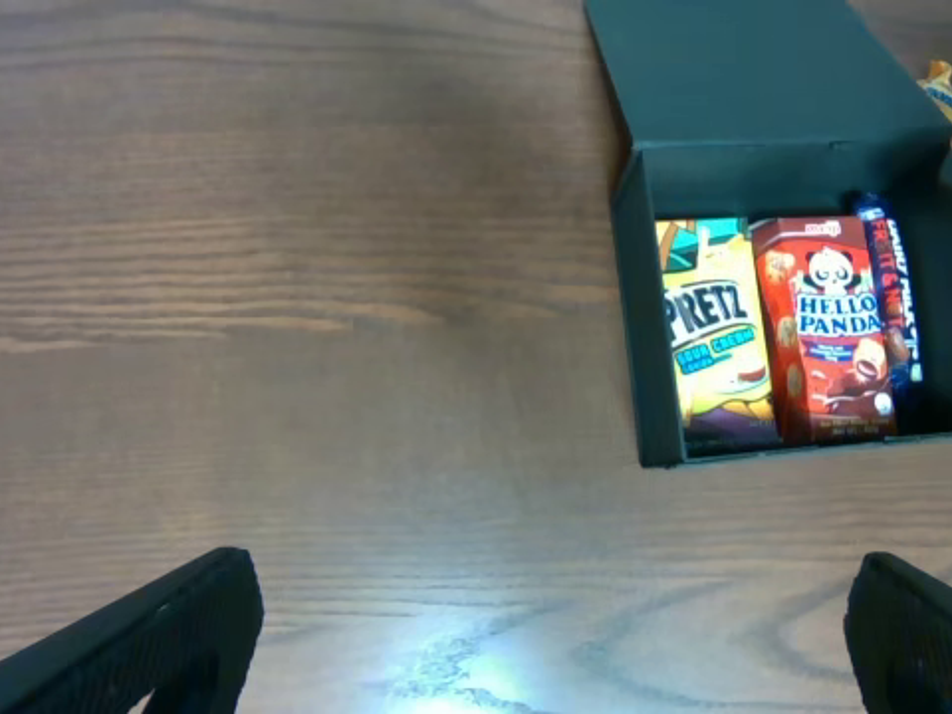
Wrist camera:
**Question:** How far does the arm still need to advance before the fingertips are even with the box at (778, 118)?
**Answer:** 34.3 centimetres

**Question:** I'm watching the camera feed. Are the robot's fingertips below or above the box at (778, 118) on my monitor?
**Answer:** Below

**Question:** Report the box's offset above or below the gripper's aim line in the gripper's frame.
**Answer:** Up by 3.1 centimetres

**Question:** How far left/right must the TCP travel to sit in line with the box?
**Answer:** Right by 13.9 centimetres

